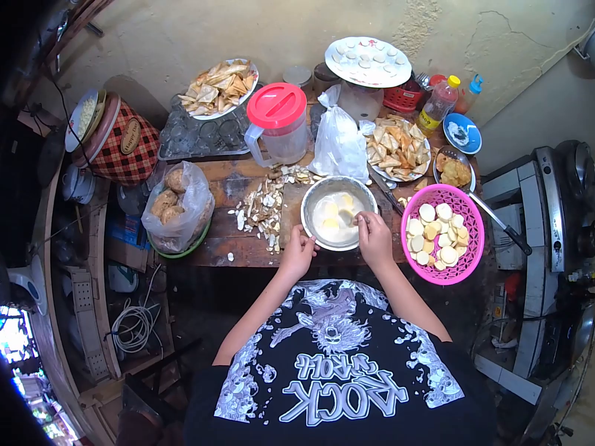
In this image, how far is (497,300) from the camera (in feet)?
3.970

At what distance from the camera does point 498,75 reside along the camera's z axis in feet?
1.344

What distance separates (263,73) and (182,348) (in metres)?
1.635

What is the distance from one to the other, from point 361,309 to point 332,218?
0.296 metres

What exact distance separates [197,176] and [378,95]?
0.529 m

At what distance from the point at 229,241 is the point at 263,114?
0.367 meters

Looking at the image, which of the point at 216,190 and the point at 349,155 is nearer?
the point at 349,155

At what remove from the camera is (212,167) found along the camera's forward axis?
2.304 feet

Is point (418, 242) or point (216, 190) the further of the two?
point (216, 190)

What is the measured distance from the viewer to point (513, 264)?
1069 millimetres

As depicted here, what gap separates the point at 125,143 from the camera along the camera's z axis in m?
0.584

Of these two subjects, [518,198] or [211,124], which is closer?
[211,124]

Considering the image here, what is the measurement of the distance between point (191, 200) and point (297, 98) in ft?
1.096

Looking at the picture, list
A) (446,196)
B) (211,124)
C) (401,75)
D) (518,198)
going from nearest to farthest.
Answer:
(401,75) → (446,196) → (211,124) → (518,198)

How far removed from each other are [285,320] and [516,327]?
1.858m

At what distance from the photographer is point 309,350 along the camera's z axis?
24.1cm

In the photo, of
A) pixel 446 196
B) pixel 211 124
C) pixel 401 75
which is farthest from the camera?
pixel 211 124

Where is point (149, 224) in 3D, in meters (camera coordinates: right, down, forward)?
(-0.404, 0.003, 0.525)

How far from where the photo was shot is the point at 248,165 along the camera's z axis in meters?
0.684

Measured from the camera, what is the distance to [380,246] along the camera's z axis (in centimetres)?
42.2

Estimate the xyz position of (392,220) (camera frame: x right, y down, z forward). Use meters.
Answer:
(0.259, -0.008, 0.591)

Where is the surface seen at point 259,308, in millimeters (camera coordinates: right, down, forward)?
(-76, 164, 417)

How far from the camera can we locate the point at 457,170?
517mm
